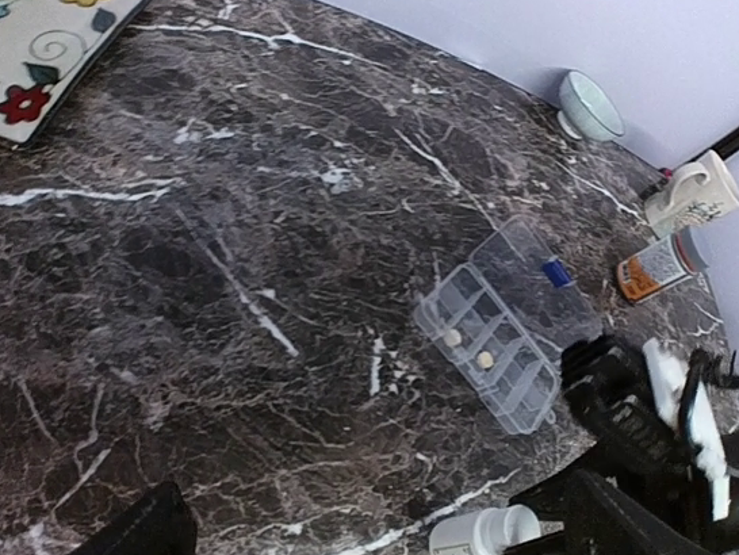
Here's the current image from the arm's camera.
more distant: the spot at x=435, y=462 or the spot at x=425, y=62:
the spot at x=425, y=62
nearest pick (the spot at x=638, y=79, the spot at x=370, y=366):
the spot at x=370, y=366
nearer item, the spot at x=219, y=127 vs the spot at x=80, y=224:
the spot at x=80, y=224
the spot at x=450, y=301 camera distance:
34.3 cm
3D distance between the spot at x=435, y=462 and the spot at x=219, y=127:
27.4 cm
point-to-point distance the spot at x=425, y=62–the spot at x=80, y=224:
39.7 cm
